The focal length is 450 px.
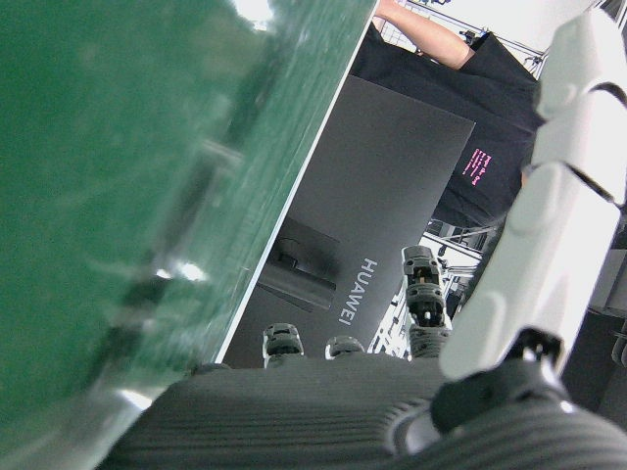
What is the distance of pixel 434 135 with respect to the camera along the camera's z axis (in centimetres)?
57.0

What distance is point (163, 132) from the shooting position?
0.07 meters

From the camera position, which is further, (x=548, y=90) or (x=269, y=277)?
(x=269, y=277)

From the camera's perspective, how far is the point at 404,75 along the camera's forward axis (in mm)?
1311

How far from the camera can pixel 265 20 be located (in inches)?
3.53

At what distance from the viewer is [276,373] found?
9.3cm

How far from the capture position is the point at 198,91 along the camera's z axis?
0.247 ft

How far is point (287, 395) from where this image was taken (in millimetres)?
83

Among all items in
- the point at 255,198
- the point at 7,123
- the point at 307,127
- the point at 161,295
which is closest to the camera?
the point at 7,123

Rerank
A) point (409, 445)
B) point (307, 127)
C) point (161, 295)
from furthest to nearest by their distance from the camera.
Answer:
point (307, 127) → point (161, 295) → point (409, 445)

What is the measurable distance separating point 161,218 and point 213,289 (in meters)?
0.08

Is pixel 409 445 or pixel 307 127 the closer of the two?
pixel 409 445

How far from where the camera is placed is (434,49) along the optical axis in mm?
1244

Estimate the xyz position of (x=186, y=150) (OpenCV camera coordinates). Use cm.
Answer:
(-2.3, -1.6, 8.2)

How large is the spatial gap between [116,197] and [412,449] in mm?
57

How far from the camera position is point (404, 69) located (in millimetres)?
1311

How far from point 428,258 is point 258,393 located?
0.478ft

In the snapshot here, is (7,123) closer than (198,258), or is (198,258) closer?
(7,123)

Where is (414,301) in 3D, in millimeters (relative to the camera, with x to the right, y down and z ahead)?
(45, 28, 203)

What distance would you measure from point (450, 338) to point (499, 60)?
1420 mm

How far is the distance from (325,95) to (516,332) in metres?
0.22

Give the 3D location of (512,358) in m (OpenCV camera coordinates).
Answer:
(0.030, 0.018, 0.068)

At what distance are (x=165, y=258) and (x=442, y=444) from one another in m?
0.07
